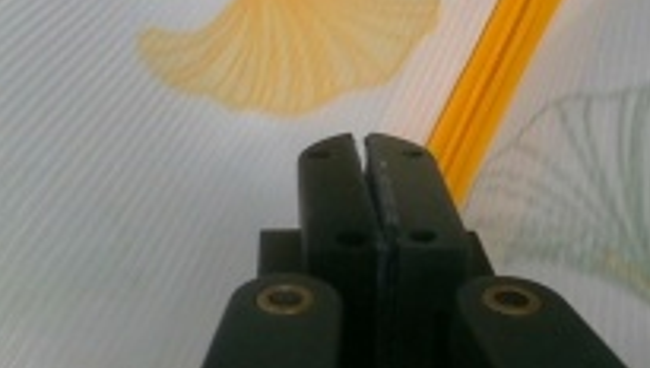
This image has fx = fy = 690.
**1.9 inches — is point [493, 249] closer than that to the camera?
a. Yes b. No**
b

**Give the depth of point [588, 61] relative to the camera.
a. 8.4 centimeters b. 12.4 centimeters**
b

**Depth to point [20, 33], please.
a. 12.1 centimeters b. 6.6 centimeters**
a

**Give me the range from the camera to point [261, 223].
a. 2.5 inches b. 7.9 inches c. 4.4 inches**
c

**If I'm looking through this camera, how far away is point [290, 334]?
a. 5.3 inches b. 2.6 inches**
b

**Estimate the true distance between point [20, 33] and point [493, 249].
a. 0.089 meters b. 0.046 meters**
a

